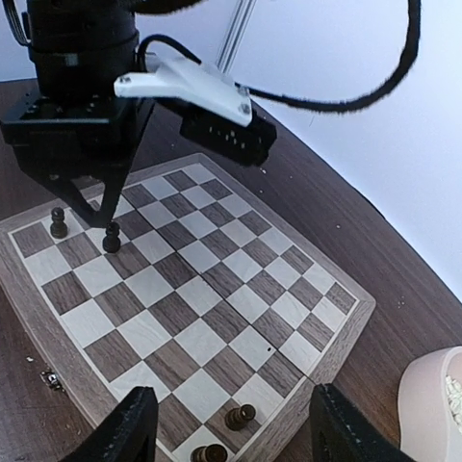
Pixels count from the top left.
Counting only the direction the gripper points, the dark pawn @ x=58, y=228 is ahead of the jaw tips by 17 cm.
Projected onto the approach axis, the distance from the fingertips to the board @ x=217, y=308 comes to 15 cm.
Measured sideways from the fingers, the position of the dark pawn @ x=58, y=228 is 15 cm to the left.
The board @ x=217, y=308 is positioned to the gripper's left.
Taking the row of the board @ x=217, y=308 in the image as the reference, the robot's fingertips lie below it.
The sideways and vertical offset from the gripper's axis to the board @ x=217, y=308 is 1 cm to the left and 8 cm down.
